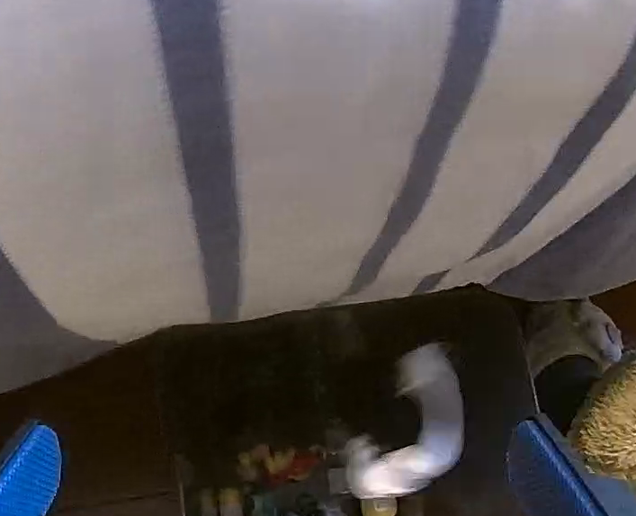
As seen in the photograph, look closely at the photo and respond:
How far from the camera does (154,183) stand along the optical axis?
104 mm

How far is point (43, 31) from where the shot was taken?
7.1cm

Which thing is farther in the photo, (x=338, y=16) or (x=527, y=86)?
(x=527, y=86)

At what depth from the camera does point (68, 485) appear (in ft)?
1.328

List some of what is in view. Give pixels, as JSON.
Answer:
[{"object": "crumpled white tissue", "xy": [442, 438]}]

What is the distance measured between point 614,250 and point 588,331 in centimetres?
28.5

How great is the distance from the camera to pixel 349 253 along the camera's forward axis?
0.171 meters

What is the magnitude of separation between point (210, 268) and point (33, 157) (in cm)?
6.4

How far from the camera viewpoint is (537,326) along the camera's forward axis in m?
0.521

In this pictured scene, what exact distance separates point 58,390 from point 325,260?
369 mm

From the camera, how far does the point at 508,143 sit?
0.441ft

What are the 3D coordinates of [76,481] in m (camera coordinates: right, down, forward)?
(-0.201, 0.188, 0.408)

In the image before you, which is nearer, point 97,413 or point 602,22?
point 602,22

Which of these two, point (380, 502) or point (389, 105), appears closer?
point (389, 105)

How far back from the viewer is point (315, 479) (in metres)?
0.439

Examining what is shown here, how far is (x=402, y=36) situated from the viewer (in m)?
0.094

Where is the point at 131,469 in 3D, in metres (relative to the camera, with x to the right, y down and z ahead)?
(-0.154, 0.177, 0.421)

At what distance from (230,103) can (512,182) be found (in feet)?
0.315
